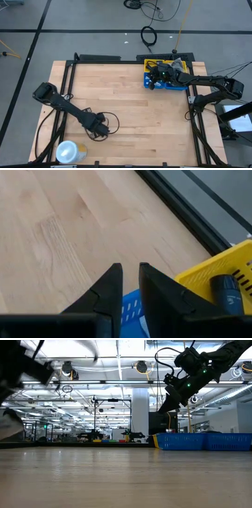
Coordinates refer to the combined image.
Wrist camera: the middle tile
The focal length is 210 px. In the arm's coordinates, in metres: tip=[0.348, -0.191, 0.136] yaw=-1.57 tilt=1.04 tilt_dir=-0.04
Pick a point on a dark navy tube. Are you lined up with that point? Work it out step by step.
Dark navy tube: at (225, 294)
Going straight down, the gripper lands at: (109, 335)
Gap right in the picture ≈ 0.118 m
Gap up in the picture ≈ 0.035 m
Picture right, in the arm's axes = (cos(yaw), sin(yaw)) = (cos(-1.57), sin(-1.57)) = (0.001, -1.000)
Picture up, in the arm's axes = (-sin(yaw), cos(yaw)) = (1.000, 0.001)
Move = gap right · picture right + gap up · picture up = 0.118 · (0.001, -1.000) + 0.035 · (1.000, 0.001) = (0.035, -0.118) m
Goal = tip + move = (0.348, -0.191) + (0.035, -0.118) = (0.383, -0.309) m
Length of the move = √(0.035² + (-0.118)²) = 0.123 m
Lined up (within 0.02 m)? 0.123 ≥ 0.02, so no
